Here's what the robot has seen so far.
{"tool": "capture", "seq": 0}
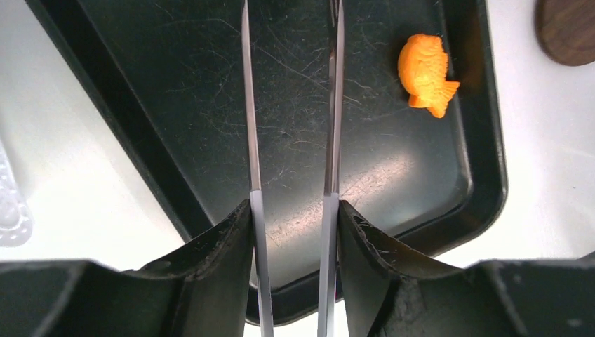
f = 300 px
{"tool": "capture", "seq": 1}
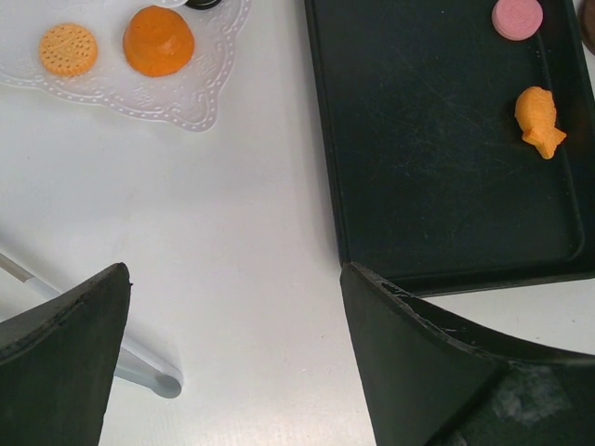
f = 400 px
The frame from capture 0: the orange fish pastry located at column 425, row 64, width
About 3.3 cm, judging by the image.
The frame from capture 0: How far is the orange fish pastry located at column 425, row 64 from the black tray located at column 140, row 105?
Best guess: 18.9 cm.
